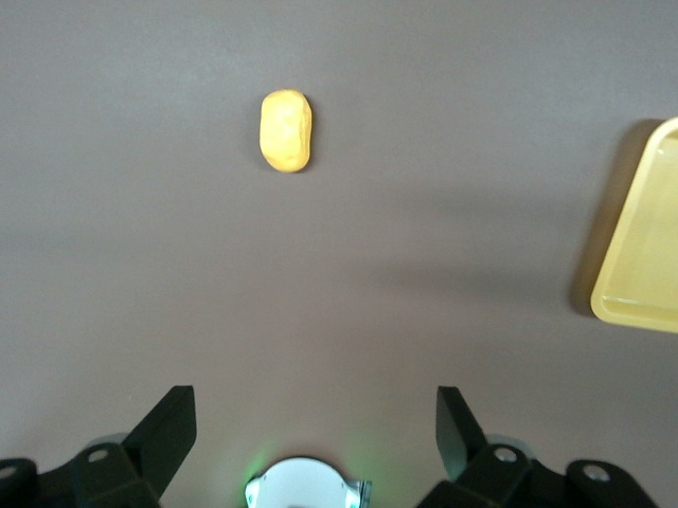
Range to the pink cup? Not in this picture
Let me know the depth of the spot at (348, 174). ~0.518 m
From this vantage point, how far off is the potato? ~0.461 m
